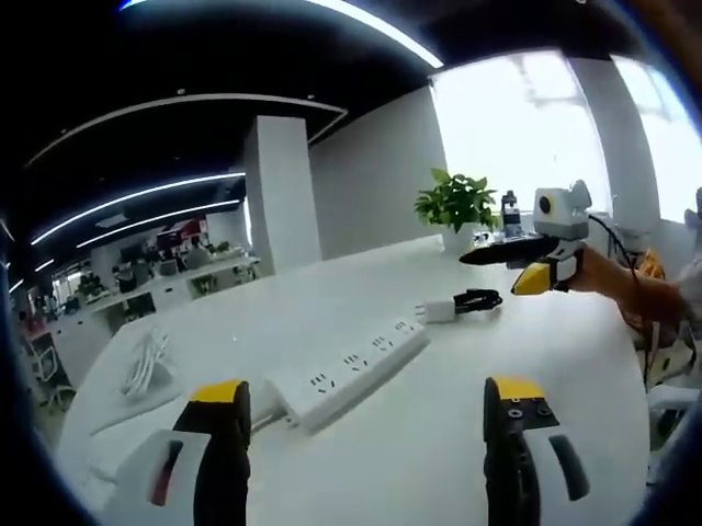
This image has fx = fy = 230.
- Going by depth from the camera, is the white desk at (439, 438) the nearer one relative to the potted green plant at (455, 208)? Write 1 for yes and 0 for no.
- 1
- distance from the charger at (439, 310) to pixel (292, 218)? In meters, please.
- about 2.77 meters
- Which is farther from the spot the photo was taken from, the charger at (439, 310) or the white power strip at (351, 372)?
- the charger
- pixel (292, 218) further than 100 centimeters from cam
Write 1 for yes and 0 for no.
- 1
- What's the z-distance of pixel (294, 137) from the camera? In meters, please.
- about 2.63 meters
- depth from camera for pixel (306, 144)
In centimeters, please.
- about 276 centimeters
